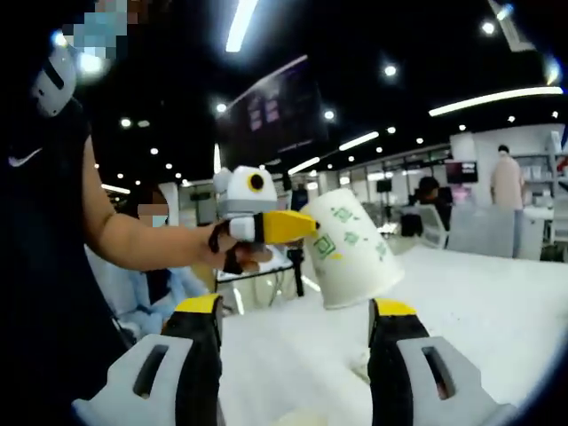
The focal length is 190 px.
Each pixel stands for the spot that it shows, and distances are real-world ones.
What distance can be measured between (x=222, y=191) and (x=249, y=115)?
22.90 inches

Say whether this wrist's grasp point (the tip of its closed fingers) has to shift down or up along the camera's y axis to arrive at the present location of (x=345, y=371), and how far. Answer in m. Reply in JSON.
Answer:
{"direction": "down", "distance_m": 0.274}

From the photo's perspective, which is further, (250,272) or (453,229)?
(453,229)

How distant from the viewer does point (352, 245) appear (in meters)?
0.128

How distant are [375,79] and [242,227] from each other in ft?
10.355

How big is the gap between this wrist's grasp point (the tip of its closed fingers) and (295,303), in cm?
56.1

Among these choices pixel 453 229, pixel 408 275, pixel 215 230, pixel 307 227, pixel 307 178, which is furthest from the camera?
pixel 307 178

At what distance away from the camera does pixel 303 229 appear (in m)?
0.144

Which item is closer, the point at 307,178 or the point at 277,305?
the point at 277,305

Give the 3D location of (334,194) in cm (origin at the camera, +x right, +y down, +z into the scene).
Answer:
(3.2, -1.6, 14.5)

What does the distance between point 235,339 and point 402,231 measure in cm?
460.4

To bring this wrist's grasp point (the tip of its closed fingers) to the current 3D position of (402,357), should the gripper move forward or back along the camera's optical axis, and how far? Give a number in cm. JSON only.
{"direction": "back", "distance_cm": 7.8}

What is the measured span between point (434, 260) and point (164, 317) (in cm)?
138.6

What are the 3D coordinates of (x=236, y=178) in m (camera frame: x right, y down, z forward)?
(-0.077, -0.050, 0.242)

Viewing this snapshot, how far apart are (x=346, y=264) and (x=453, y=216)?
3.812ft

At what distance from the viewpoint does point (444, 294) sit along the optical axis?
0.453m

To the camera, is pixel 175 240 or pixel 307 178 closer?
pixel 175 240

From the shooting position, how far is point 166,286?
807 mm

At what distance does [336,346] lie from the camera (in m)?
0.376

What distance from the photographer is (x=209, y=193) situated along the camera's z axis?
602.7 cm

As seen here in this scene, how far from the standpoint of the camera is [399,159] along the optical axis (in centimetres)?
498.8

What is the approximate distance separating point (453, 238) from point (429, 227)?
1290 mm

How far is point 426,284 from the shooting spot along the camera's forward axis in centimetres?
56.1

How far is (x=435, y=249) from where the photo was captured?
89.3 centimetres

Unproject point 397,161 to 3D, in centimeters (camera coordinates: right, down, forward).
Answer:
(321.3, -166.9, 505.3)

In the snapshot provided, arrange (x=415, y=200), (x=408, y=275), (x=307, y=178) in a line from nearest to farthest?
(x=408, y=275) < (x=415, y=200) < (x=307, y=178)

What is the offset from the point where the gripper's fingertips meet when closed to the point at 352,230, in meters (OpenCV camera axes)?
(0.031, -0.045, 0.004)
